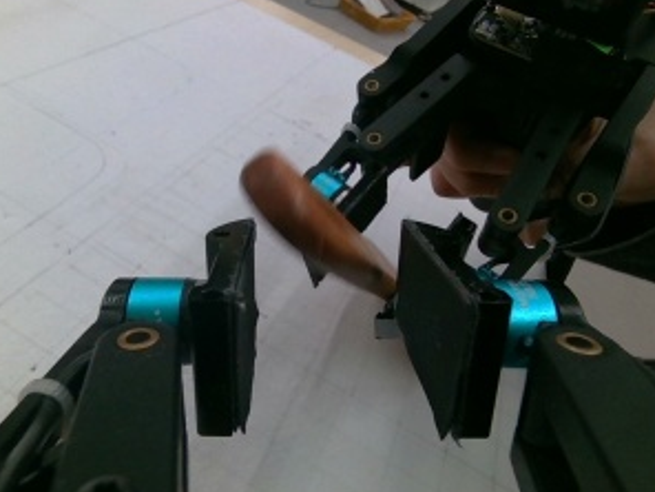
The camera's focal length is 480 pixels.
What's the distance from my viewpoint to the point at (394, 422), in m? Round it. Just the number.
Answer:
0.22
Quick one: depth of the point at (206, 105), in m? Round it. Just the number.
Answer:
0.35
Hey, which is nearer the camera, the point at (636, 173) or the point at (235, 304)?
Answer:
point at (235, 304)
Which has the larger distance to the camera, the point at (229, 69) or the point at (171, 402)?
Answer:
point at (229, 69)
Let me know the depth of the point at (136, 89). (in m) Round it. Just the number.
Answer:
0.33
